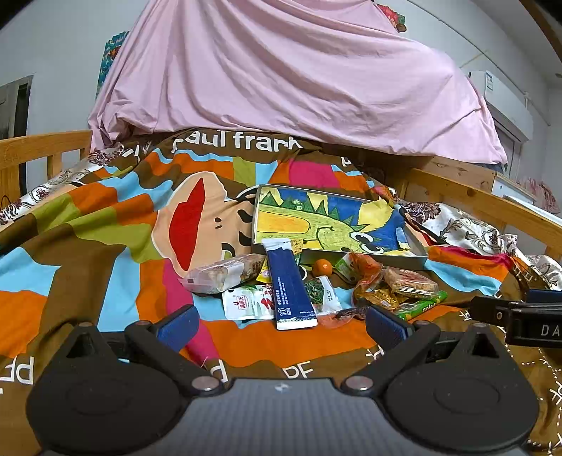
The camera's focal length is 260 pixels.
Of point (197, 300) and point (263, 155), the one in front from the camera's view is point (197, 300).
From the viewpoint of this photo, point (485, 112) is 75.5 centimetres away.
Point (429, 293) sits 33.4 centimetres from the camera.
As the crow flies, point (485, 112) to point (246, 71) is 96.4 centimetres.
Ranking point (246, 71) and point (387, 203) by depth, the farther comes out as point (246, 71).
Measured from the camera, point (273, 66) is 78.5 centimetres away.
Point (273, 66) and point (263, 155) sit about 36.9 centimetres from each other.
